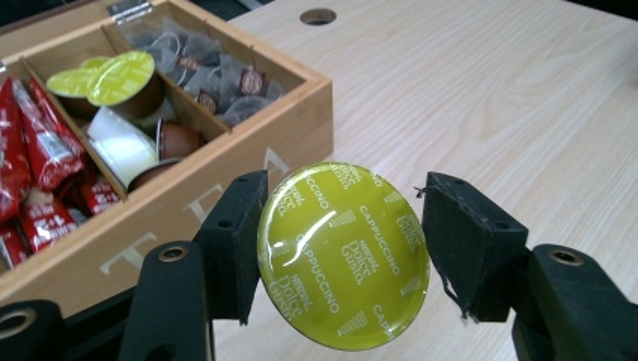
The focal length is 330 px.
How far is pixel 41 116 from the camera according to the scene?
236 mm

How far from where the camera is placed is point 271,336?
19.9 cm

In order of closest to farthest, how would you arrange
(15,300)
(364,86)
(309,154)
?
1. (15,300)
2. (309,154)
3. (364,86)

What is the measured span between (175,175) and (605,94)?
0.397m

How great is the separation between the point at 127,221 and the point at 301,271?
137mm

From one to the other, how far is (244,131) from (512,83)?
28.8 centimetres

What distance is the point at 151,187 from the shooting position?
17.9 cm

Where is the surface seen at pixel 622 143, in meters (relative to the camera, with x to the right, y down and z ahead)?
(0.261, -0.032, 0.279)

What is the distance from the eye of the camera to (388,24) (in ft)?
1.366

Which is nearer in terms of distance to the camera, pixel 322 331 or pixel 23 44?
pixel 322 331

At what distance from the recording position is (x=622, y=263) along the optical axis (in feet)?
0.709

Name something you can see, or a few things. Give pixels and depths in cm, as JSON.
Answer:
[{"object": "wooden tea box", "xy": [249, 161], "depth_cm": 21.4}]

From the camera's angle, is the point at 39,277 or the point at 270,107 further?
the point at 270,107

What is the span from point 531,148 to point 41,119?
0.387m

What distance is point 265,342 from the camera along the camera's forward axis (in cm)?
19.7

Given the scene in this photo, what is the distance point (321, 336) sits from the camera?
7.2 centimetres

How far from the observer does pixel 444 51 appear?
0.375 meters

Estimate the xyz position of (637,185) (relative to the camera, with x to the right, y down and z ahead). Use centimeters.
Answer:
(24.8, 0.4, 25.3)
